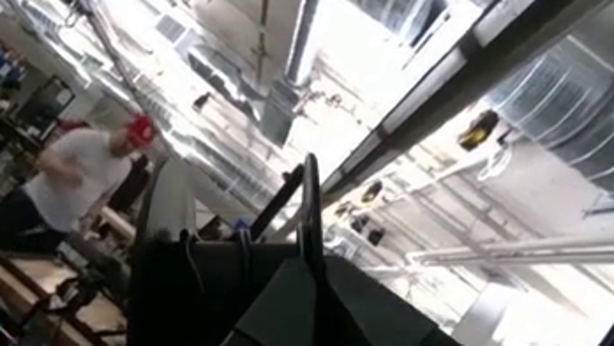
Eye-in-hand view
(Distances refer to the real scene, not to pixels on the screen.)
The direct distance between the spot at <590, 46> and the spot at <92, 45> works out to 15.0 feet.
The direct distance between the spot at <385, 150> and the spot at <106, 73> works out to 11.7 feet.
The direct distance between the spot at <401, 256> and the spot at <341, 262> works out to 19.1 feet.
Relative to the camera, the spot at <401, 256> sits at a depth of 19.0 feet.
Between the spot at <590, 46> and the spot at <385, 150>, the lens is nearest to the spot at <590, 46>.
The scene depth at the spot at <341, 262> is 0.3 feet.
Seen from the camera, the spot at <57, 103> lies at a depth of 18.4 feet.
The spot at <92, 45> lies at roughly 18.4 feet from the camera.
